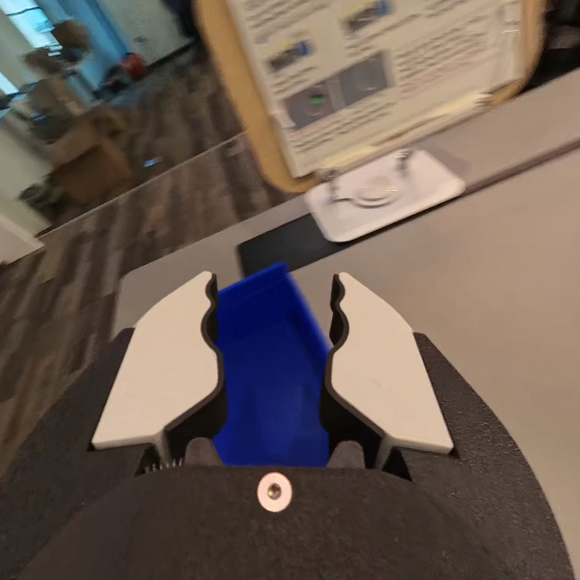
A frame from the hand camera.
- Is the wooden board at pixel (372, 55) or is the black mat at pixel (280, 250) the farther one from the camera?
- The black mat.
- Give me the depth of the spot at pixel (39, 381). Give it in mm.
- 1557 millimeters.
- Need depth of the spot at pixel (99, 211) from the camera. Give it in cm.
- 261 centimeters.
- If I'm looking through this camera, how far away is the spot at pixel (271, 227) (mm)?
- 552 millimeters.
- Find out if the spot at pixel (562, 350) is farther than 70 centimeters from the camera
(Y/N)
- N.
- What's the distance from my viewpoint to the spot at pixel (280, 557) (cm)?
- 4 centimeters.
